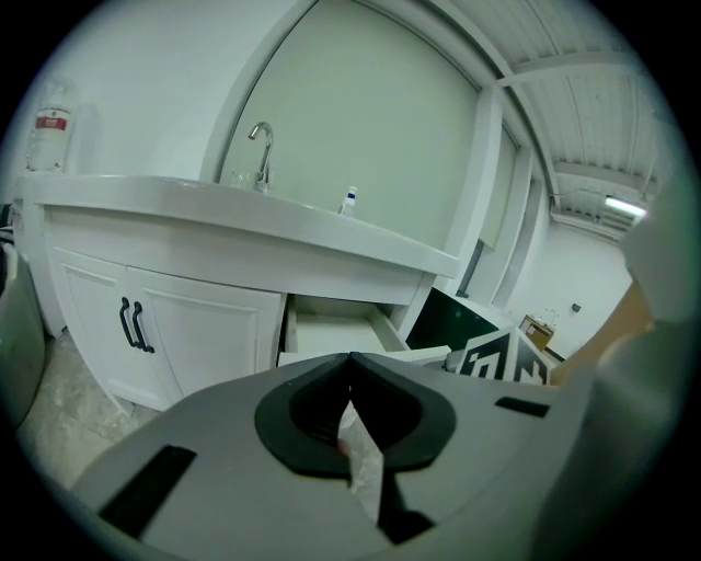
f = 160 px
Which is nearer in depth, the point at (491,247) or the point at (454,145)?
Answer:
point at (454,145)
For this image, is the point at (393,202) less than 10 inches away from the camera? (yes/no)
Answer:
no
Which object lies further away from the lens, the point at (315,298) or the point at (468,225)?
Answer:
point at (468,225)
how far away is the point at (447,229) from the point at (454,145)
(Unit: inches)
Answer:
25.2
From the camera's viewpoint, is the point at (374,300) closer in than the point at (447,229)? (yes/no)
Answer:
yes
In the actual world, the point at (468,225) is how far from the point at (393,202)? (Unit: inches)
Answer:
24.3
